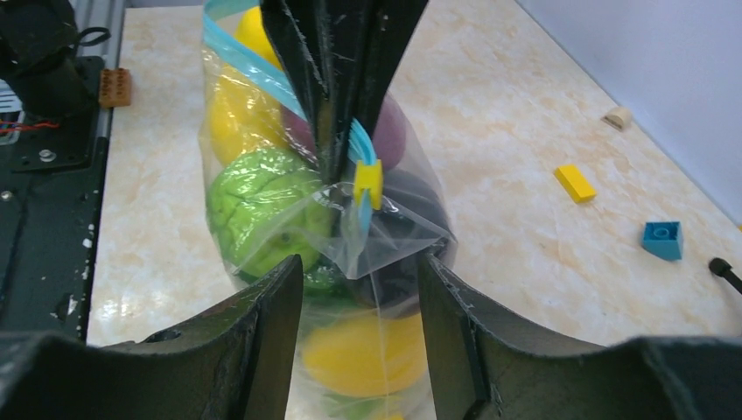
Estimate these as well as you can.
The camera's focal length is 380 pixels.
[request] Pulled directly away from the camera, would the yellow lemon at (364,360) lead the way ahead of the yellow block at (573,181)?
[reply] No
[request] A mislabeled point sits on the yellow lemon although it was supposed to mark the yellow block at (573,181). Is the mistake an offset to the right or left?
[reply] Left
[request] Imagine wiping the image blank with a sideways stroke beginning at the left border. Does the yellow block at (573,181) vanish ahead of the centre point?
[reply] No
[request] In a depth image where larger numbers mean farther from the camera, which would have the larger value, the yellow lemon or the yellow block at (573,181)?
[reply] The yellow block
